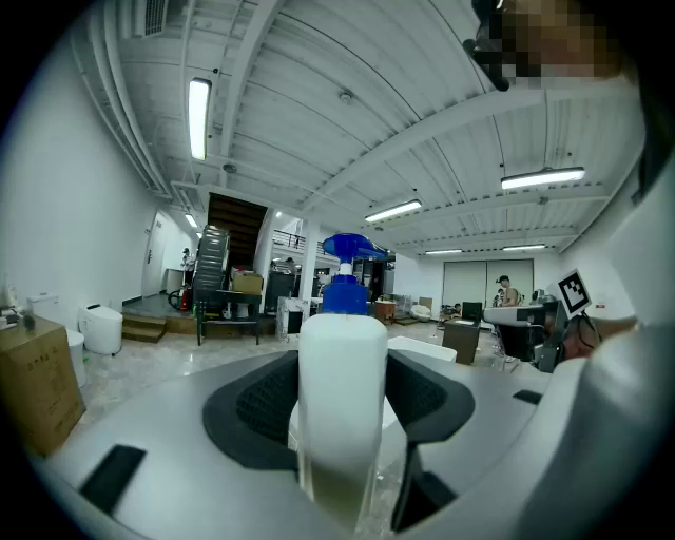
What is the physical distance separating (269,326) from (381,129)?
3.738 m

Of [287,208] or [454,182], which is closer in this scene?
[454,182]

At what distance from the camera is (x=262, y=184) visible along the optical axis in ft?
9.000

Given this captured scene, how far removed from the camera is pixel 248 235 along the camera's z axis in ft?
12.900

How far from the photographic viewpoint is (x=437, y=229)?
12.902 ft

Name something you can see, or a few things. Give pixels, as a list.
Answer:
- bottle (344,390)

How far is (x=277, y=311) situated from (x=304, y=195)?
2.502 metres

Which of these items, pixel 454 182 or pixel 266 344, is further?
pixel 266 344

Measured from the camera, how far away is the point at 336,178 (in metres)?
2.392

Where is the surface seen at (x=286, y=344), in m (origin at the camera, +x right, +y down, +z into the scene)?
(-1.023, 1.350, 2.690)

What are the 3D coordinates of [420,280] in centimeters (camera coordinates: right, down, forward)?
(311.7, 35.6, 597.2)

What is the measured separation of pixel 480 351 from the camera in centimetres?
241.5

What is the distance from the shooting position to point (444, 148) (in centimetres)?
148.0

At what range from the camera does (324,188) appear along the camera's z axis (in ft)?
8.846

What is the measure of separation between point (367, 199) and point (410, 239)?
8.964ft

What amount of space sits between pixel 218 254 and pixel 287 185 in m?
1.915

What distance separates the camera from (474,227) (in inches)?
130.37

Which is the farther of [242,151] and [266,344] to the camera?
[266,344]
